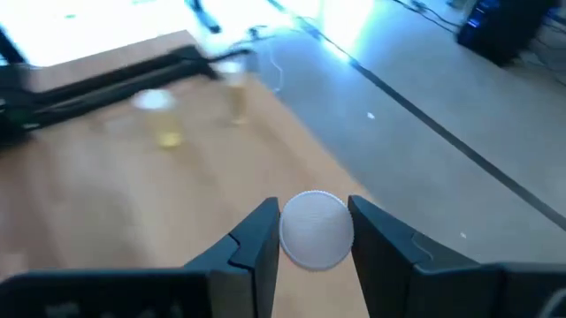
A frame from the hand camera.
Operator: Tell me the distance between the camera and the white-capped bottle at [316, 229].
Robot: about 9 cm
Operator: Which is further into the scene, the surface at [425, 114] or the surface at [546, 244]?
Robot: the surface at [425, 114]
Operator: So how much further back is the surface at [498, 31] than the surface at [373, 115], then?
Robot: about 39 cm
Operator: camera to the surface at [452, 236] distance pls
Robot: about 132 cm
